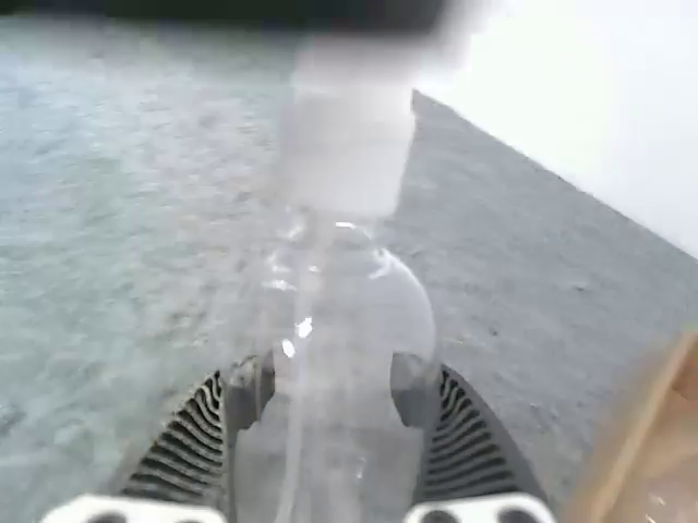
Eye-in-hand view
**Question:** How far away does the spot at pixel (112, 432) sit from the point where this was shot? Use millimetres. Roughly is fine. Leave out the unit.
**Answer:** 249

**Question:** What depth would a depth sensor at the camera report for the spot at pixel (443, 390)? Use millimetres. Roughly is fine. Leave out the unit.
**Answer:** 111

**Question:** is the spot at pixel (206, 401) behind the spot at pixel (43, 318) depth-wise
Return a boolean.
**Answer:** False

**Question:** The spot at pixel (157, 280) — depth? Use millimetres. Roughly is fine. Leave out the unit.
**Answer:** 305

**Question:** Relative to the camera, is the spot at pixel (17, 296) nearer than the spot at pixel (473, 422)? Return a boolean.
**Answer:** False

